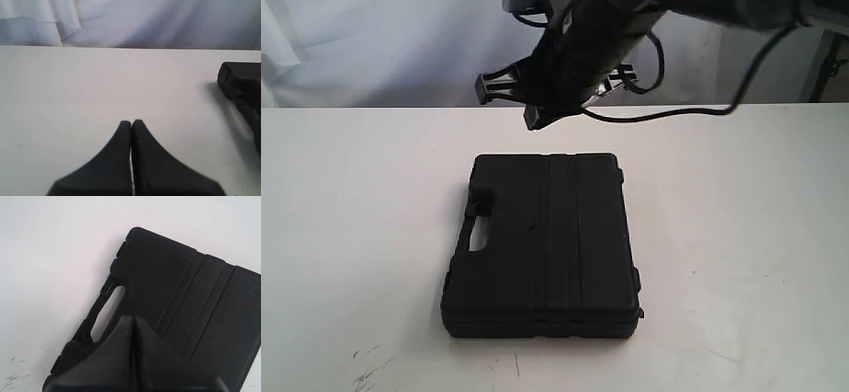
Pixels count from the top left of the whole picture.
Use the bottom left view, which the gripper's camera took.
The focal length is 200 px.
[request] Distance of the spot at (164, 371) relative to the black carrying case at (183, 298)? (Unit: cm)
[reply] Around 20.0 cm, point to point.
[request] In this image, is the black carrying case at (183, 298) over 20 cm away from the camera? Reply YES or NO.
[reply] YES
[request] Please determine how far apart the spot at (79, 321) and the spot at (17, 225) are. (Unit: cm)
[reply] It comes to 22.7 cm.
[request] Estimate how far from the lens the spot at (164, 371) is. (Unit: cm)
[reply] 6.0 cm or so.
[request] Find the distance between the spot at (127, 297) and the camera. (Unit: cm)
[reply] Somewhere near 27.2 cm.
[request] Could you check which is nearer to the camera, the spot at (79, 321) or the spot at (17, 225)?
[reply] The nearer one is the spot at (79, 321).
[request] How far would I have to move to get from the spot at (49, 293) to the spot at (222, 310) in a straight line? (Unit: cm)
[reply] approx 27.4 cm
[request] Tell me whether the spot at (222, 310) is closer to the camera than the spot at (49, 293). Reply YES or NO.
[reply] YES
